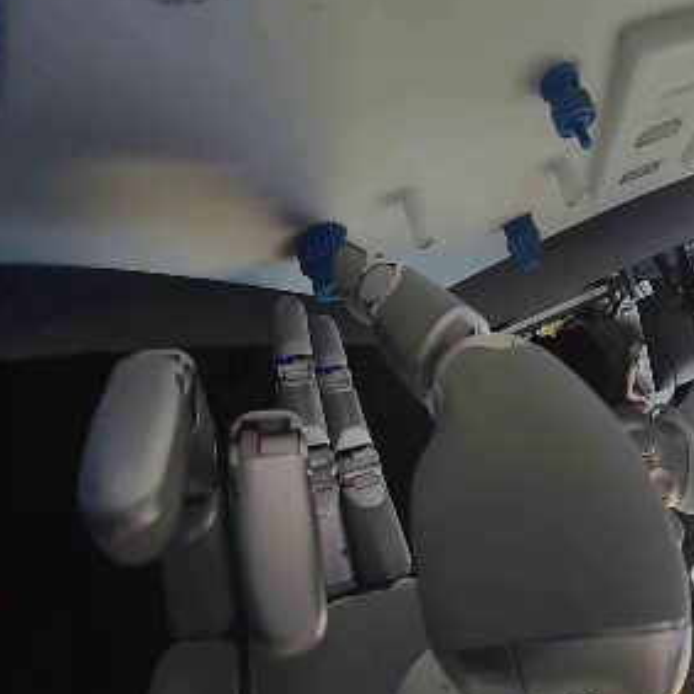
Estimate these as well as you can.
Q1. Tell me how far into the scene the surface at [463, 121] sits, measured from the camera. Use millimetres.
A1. 98

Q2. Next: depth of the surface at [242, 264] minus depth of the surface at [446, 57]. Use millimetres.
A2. 68

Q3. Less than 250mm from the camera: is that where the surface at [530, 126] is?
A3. yep

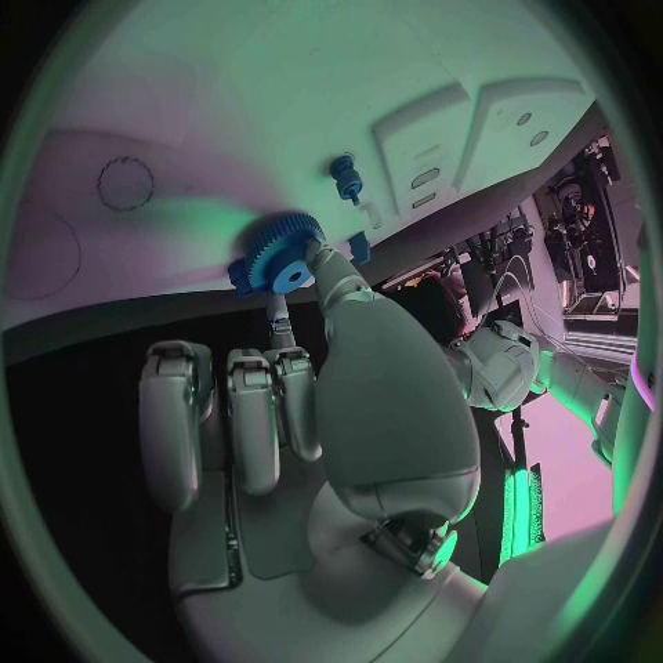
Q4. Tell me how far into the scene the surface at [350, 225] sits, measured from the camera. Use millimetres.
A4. 165

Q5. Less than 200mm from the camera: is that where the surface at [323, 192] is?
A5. yep

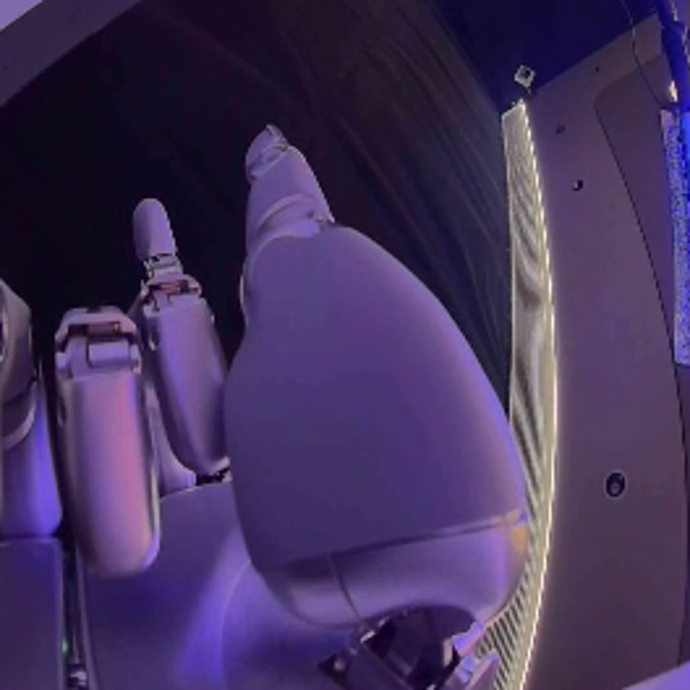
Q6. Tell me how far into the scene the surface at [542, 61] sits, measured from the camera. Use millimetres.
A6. 2550

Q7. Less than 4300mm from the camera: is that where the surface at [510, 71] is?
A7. yep

